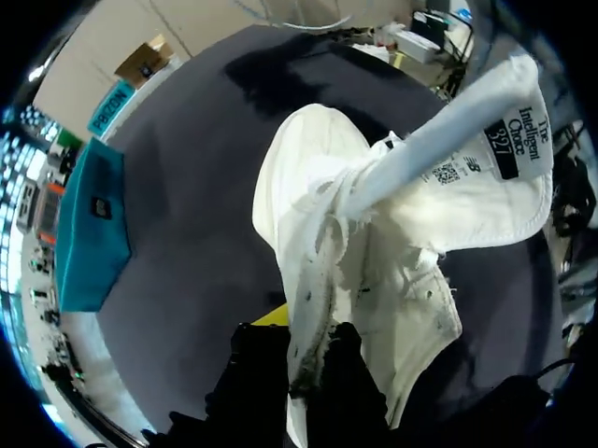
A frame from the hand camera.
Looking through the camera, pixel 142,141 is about 0.372 metres away.
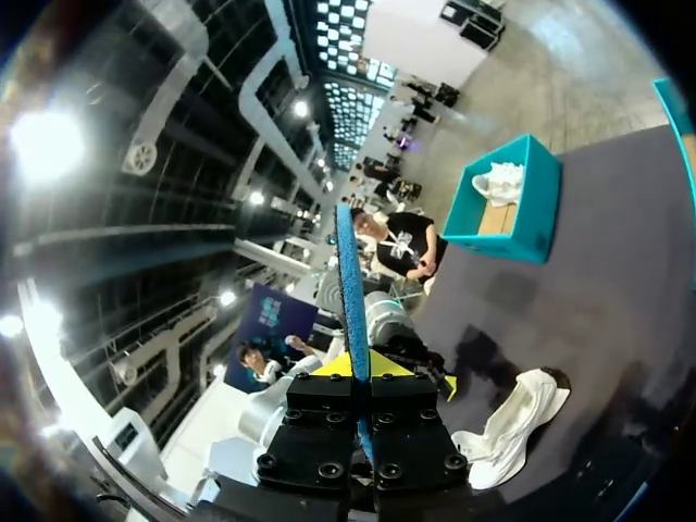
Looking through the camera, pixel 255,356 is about 1.653 metres away.
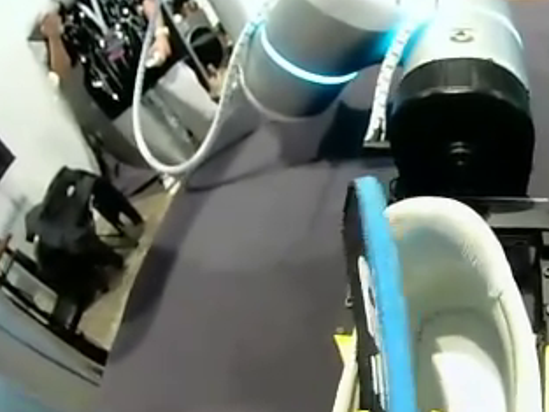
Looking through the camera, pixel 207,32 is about 3.691 metres away.
